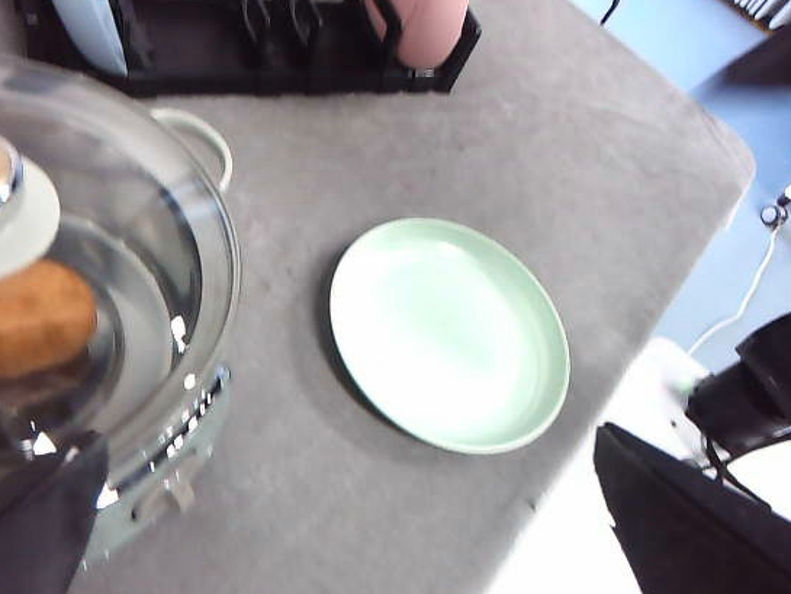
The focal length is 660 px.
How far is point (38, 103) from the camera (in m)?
0.371
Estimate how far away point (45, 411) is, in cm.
38.4
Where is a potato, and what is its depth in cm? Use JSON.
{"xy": [15, 326], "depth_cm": 33.3}
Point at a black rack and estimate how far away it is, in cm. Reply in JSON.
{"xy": [241, 42], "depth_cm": 63.8}
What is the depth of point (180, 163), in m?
0.376
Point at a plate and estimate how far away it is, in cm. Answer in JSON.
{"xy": [450, 336], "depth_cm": 54.0}
